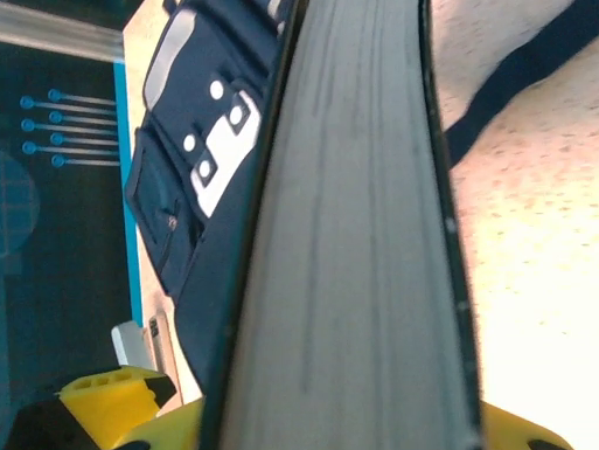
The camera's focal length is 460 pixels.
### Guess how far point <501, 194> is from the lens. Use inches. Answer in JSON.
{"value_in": 10.2}

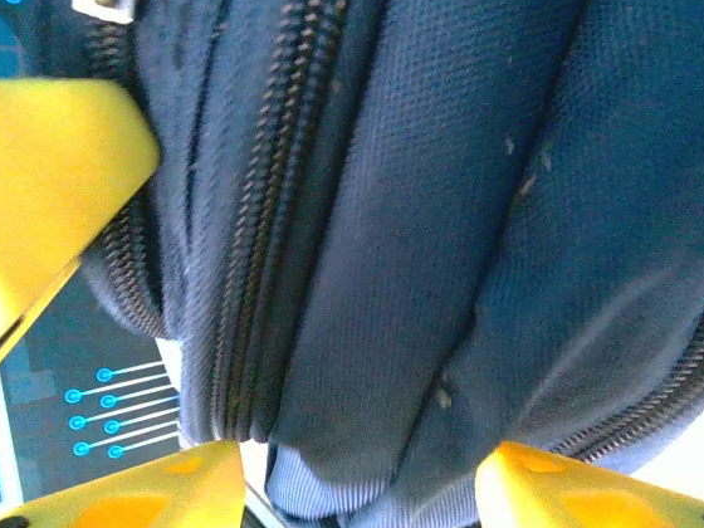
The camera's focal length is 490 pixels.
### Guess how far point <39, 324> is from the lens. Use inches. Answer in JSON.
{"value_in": 22.8}

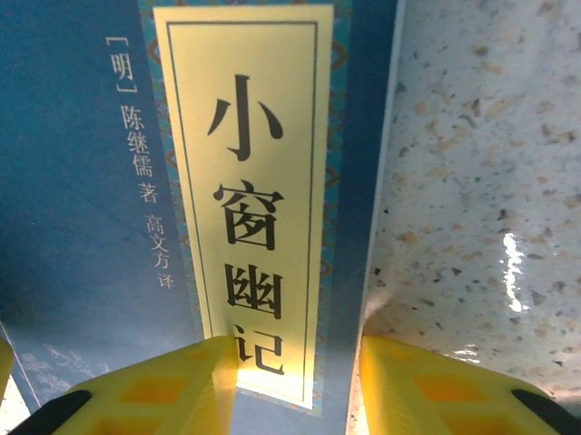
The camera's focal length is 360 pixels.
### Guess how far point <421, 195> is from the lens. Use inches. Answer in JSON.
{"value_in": 2.8}

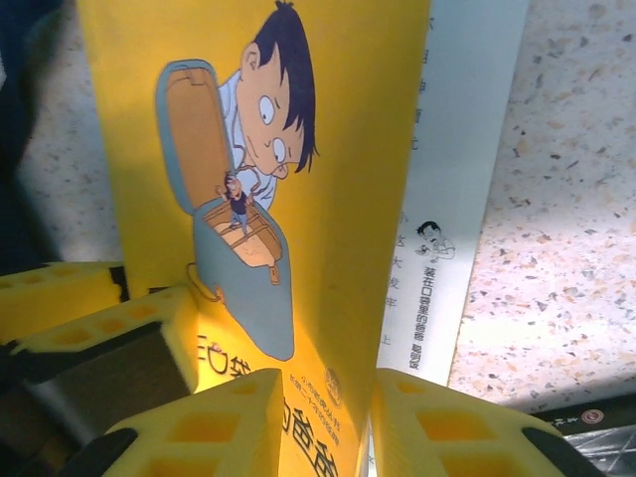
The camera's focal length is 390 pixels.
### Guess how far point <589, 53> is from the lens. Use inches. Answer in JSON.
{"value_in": 3.8}

